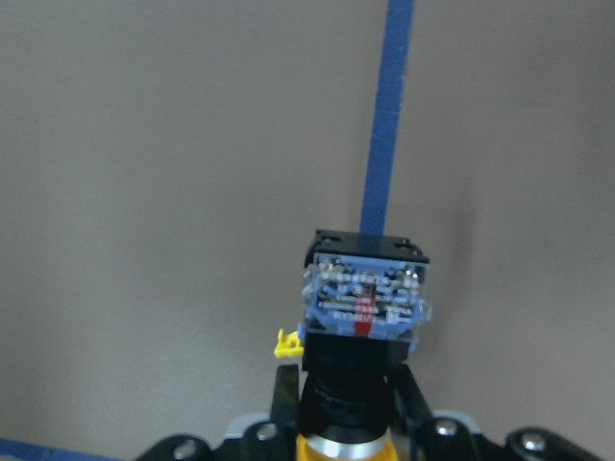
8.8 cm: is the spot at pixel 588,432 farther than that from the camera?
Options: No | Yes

Yes

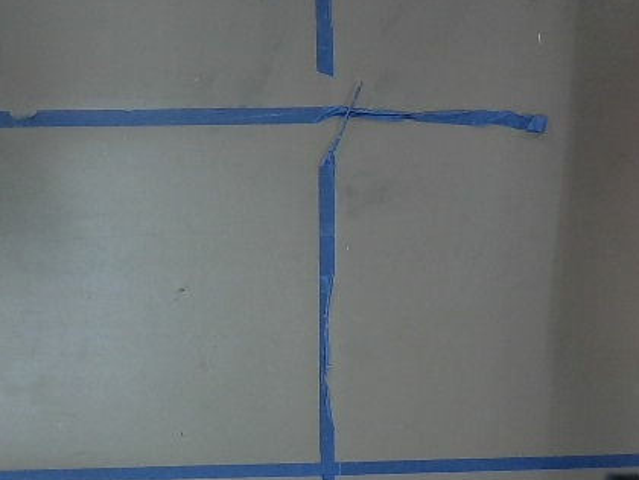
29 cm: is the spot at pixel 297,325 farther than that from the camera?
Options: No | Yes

Yes

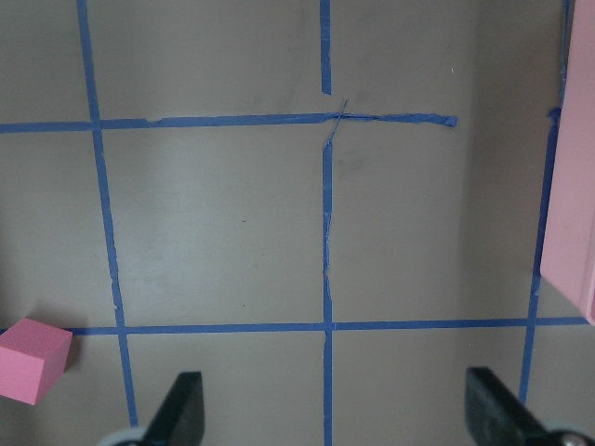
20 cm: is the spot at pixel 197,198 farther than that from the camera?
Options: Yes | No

Yes

